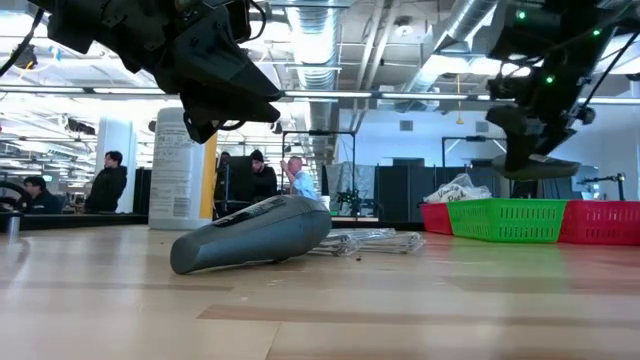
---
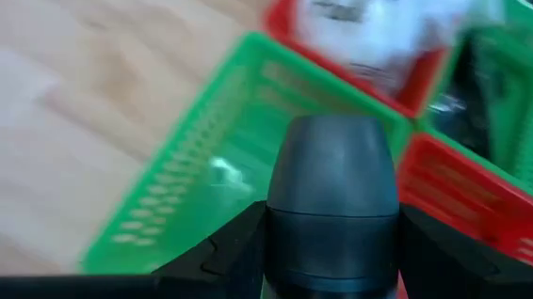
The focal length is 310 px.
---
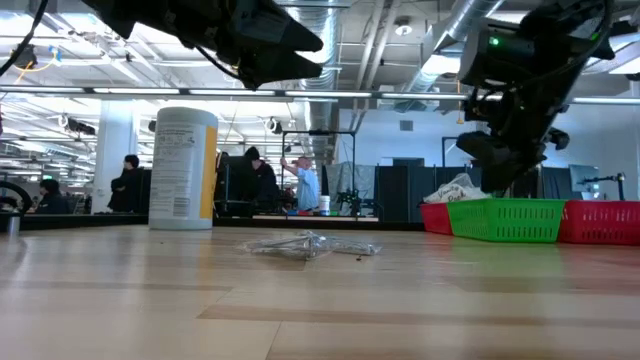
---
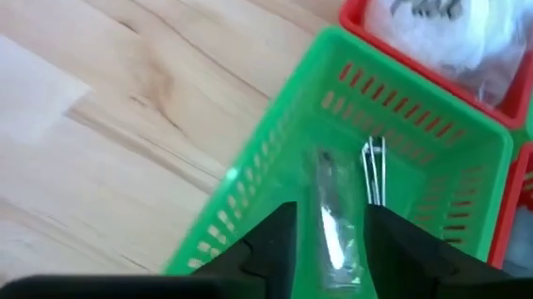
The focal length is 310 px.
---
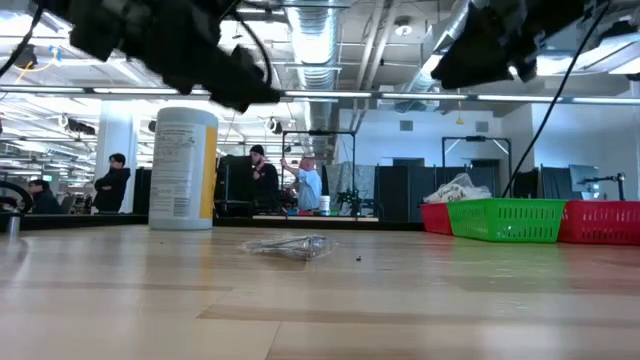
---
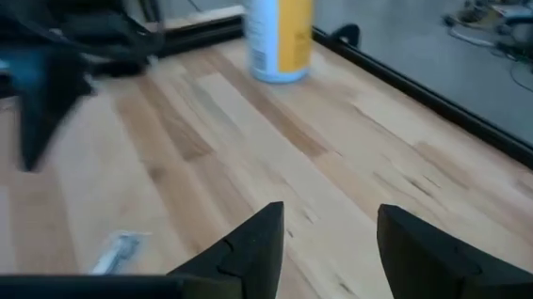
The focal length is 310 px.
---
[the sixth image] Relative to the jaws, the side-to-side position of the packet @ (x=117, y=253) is 18.8 cm left.
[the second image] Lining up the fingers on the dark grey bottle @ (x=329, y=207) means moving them 0.3 cm left and 1.3 cm up.
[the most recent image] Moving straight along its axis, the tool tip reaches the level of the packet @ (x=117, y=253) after 14.7 cm.
